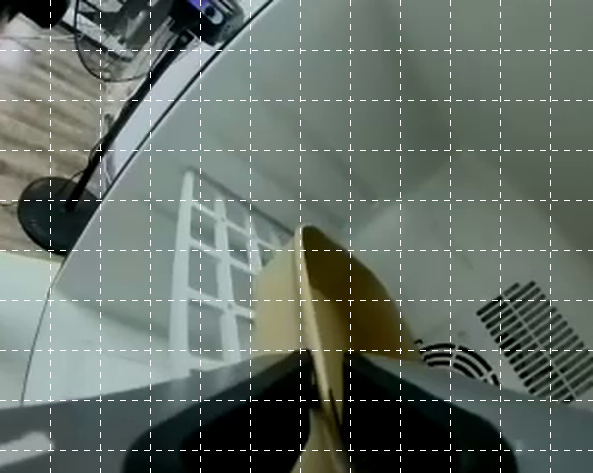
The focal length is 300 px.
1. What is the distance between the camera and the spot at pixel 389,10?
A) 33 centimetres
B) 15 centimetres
B
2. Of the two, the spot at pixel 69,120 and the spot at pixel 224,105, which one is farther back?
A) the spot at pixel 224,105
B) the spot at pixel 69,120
B
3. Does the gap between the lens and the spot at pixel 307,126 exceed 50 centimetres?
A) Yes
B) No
B
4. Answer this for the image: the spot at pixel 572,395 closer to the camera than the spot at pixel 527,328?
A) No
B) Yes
B
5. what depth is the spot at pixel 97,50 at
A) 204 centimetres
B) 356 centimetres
A
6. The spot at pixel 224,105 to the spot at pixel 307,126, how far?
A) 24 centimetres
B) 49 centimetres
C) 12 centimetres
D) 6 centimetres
D
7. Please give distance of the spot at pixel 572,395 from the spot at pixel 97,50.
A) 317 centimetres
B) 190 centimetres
A
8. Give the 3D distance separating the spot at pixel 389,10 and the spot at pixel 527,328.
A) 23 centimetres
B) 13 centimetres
A
